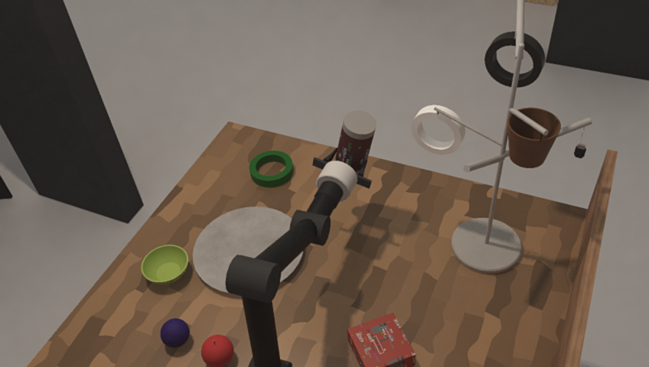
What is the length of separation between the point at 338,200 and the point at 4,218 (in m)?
1.884

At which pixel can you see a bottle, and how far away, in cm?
[356, 139], 127.5 cm

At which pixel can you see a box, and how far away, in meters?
(381, 343), 1.188 meters

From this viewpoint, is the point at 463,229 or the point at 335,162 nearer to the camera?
the point at 335,162

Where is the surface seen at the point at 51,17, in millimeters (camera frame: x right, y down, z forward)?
(-820, -501, 1912)

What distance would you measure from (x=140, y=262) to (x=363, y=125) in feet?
1.930

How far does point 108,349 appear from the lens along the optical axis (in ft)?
4.153

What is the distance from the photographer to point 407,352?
3.842 ft

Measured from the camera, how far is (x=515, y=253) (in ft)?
4.427

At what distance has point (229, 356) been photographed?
1198 millimetres

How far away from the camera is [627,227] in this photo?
2.341 meters

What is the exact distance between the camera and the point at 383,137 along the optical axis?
2.787m

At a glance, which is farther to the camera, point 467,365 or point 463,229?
point 463,229

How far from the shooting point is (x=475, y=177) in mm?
2577

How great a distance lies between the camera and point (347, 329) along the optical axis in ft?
3.986

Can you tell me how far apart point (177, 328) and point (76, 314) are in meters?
0.257

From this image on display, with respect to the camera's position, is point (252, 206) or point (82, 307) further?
point (252, 206)

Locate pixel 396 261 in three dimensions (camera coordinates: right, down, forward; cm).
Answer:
(15.6, 16.9, 137.2)

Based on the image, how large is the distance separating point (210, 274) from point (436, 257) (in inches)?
19.28
